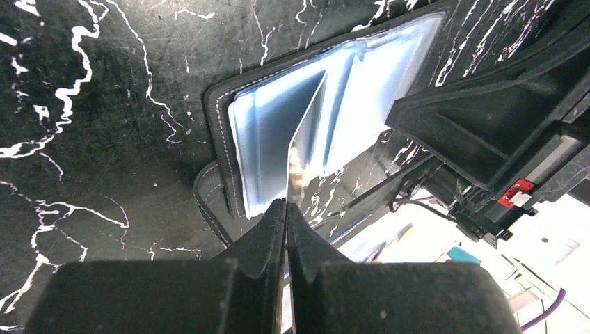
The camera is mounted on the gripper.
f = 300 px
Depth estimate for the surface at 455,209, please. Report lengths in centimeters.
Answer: About 46.2 cm.
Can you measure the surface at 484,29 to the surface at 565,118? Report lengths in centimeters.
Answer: About 14.3 cm.
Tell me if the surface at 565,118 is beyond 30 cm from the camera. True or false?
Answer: False.
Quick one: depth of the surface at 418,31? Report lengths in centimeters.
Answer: About 17.4 cm.
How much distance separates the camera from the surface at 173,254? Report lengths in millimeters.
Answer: About 181 mm.
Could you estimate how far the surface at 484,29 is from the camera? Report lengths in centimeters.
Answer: About 25.2 cm.
